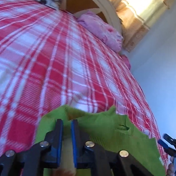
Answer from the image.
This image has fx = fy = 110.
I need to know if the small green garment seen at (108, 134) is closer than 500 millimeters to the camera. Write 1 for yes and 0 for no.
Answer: 1
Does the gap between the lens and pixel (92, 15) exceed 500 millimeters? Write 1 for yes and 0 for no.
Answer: 1
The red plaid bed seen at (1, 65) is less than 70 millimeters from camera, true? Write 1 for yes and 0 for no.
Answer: 0
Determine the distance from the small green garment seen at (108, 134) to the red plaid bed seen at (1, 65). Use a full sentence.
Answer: The vector from the small green garment seen at (108, 134) to the red plaid bed seen at (1, 65) has a length of 237 millimeters.
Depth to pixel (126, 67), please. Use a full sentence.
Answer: Seen from the camera, pixel (126, 67) lies at a depth of 1094 millimeters.
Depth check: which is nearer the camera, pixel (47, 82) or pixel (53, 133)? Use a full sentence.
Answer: Measured from the camera, the closer of pixel (47, 82) and pixel (53, 133) is pixel (53, 133).
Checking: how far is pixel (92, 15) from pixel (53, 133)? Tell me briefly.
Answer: The straight-line distance between pixel (92, 15) and pixel (53, 133) is 1463 millimeters.
